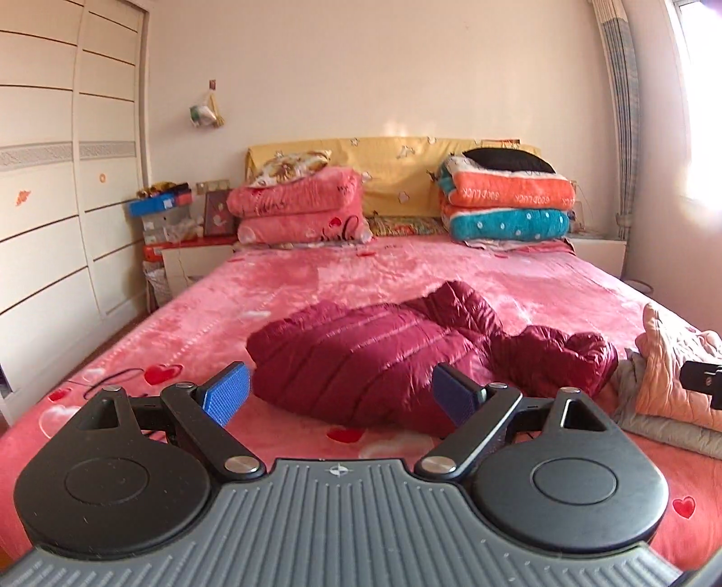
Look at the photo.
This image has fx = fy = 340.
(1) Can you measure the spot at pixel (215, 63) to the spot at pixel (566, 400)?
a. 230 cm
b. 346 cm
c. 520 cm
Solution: a.
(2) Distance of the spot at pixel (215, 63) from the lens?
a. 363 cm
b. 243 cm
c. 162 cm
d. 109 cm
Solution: c.
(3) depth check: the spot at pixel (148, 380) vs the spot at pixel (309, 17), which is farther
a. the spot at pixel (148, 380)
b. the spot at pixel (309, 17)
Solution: b.
